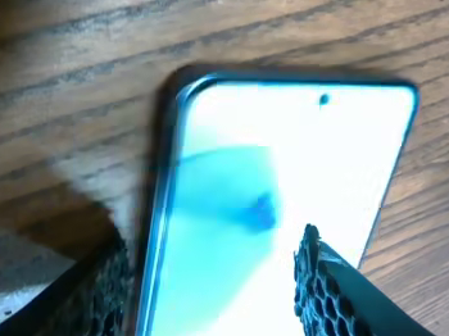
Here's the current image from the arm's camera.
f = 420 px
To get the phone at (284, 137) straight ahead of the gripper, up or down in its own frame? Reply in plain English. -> Move the gripper up.
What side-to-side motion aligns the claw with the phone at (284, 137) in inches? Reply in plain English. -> Close to 0.6 in right.
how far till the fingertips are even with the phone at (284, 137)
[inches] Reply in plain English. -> The phone at (284, 137): 0.5 in.
